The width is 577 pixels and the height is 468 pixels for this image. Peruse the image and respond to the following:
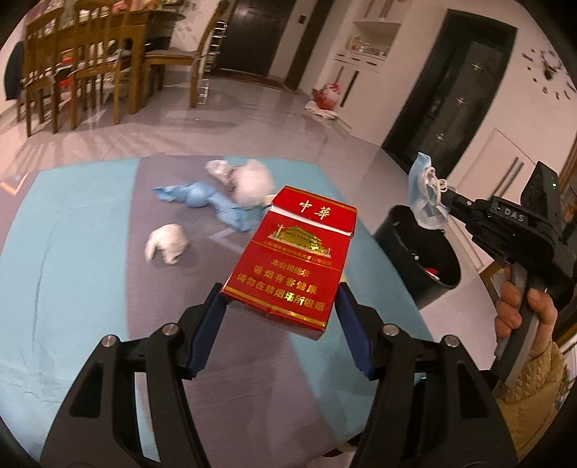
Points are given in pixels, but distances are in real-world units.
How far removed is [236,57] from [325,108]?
7.566 ft

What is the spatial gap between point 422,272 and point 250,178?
1.027 ft

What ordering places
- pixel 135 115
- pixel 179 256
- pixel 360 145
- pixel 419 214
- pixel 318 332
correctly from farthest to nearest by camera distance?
pixel 360 145
pixel 135 115
pixel 179 256
pixel 419 214
pixel 318 332

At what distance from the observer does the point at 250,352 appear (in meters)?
0.193

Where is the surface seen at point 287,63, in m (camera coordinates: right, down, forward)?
(0.150, -3.271, 3.377)

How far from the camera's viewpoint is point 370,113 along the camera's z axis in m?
1.912

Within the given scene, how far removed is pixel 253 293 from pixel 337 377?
176 millimetres

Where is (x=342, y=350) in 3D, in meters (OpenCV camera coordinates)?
(0.072, 0.137, 0.221)

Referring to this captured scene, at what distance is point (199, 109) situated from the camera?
4.617ft

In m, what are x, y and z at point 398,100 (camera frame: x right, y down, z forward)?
(1.248, -1.381, 1.790)

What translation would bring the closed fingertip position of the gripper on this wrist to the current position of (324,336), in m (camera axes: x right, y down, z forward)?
(0.050, 0.085, 0.097)

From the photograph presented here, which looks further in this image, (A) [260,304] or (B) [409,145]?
(B) [409,145]

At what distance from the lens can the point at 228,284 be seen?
103mm

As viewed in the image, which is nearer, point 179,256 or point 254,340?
point 254,340

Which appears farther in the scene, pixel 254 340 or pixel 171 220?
pixel 171 220

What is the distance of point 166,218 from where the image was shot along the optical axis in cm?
26.7

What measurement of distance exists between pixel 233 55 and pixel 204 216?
167.45 inches

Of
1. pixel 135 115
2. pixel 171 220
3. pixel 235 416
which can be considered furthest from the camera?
pixel 135 115

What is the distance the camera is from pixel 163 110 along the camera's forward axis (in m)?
1.249

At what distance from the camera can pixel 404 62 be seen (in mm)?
1438

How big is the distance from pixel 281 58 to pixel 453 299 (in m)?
4.493

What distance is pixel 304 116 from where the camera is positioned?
2041 millimetres

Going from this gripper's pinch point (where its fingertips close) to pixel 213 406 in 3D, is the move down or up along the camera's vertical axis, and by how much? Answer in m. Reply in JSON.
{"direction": "down", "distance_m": 0.122}

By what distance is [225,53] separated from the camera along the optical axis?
2.945m

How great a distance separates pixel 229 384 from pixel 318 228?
0.535 ft

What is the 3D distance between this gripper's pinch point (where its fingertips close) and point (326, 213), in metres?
0.055

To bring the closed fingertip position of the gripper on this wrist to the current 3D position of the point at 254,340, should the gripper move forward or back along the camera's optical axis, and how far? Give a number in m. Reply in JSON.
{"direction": "forward", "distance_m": 0.072}
